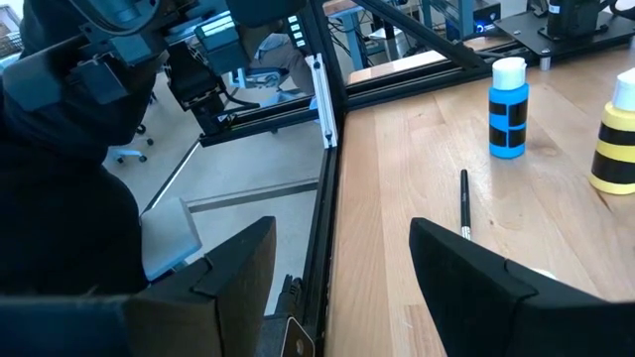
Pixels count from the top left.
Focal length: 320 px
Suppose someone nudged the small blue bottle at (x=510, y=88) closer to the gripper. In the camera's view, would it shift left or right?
left
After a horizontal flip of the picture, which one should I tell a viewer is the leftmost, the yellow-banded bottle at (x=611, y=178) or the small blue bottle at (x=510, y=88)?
the yellow-banded bottle
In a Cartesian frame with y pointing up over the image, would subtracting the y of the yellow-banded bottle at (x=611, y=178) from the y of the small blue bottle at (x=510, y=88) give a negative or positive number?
positive
